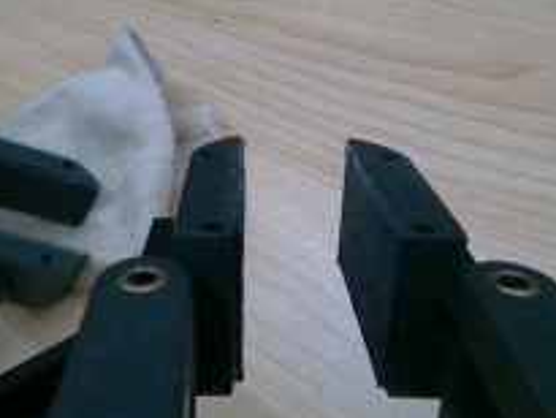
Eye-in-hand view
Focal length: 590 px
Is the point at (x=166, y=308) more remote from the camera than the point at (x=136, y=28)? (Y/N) N
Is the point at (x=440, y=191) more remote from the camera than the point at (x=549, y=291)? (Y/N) Y
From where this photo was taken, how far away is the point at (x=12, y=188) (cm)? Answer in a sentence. The scene depth at the point at (x=12, y=188) is 17.2 cm.
